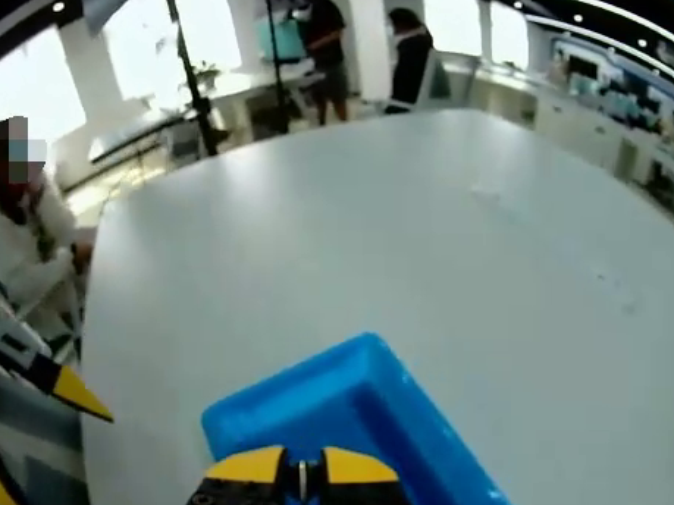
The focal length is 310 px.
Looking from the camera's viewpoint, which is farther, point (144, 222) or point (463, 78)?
point (463, 78)

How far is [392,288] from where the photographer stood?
30.9cm

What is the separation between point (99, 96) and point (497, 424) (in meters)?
4.305

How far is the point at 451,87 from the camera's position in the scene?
148.7 cm

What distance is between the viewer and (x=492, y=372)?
0.749 ft

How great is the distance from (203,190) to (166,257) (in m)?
0.191

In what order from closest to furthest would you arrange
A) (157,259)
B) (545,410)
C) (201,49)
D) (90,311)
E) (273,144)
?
(545,410) < (90,311) < (157,259) < (273,144) < (201,49)

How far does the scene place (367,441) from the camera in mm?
187

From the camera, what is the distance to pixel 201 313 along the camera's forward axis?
29.1 cm

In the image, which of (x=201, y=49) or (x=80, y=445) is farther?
(x=201, y=49)

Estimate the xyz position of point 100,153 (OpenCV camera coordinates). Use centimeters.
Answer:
(-52.7, -25.3, 54.2)

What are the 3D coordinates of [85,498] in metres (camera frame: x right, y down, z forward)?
(-0.211, 0.204, 0.135)

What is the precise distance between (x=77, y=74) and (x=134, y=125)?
134.39 inches

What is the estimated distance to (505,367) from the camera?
0.230 metres

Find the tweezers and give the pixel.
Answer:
[301, 477]

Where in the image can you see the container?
[414,433]

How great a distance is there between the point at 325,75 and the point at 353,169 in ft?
6.197

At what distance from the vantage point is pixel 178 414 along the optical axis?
20.3cm

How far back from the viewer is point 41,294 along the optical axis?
0.581 meters
